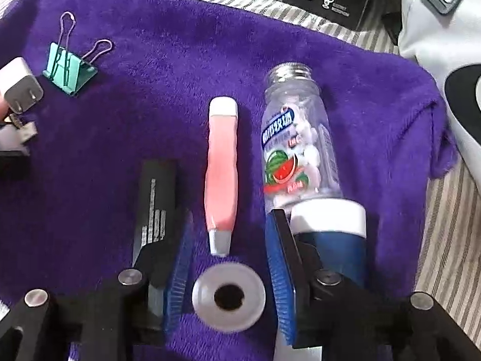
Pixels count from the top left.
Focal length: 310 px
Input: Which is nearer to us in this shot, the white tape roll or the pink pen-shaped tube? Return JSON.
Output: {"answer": "white tape roll"}
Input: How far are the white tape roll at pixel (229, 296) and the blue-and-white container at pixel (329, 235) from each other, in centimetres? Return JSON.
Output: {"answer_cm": 5}
